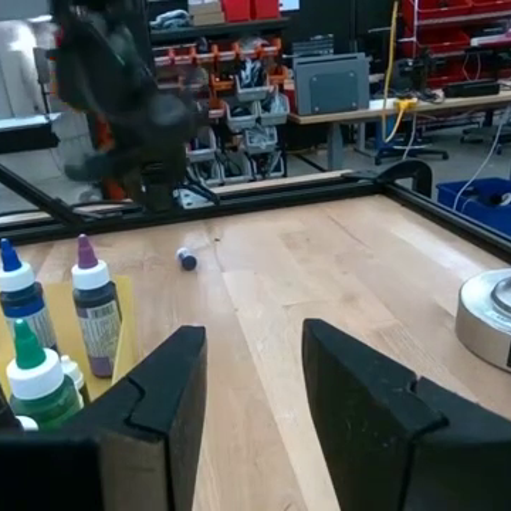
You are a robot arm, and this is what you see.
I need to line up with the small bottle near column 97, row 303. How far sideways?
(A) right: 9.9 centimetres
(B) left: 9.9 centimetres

B

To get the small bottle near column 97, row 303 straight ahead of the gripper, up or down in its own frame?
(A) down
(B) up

A

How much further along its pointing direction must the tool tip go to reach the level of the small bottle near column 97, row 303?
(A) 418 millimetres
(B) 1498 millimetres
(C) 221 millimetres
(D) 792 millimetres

C

